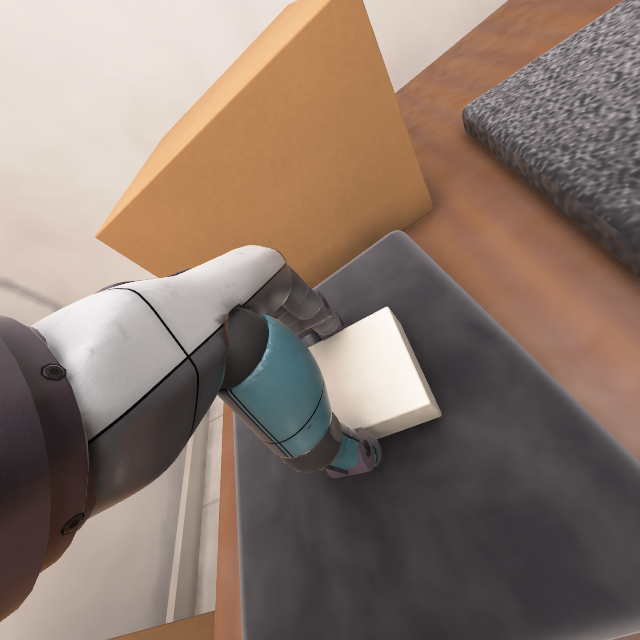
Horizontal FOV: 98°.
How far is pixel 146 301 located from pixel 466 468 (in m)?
0.180

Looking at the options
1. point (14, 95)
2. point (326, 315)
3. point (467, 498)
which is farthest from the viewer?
point (14, 95)

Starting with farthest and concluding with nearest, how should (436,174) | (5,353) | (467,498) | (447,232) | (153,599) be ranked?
(153,599) > (436,174) > (447,232) > (467,498) > (5,353)

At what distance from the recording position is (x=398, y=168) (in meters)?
0.302

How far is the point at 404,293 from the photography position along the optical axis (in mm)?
246

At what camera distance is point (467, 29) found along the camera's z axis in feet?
2.884

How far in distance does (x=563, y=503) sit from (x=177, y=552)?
1449 millimetres

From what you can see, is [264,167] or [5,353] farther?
[264,167]

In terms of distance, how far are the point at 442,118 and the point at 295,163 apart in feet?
1.032

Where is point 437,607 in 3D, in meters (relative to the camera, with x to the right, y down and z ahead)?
(0.058, 0.143, 0.138)

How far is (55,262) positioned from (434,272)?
150.2 cm

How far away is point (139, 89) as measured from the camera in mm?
828

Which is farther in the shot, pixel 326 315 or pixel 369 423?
pixel 326 315

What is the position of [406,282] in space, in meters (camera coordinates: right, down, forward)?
(0.078, -0.034, 0.250)

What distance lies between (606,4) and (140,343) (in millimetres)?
658

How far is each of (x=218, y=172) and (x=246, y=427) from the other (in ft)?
0.818

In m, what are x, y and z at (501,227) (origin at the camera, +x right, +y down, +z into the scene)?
(0.185, -0.094, 0.283)

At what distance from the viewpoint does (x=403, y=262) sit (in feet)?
0.868

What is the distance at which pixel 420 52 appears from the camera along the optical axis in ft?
2.941

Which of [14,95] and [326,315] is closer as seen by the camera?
[326,315]

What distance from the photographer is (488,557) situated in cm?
13.7

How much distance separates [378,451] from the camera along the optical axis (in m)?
0.176

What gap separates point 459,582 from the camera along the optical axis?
0.138 metres
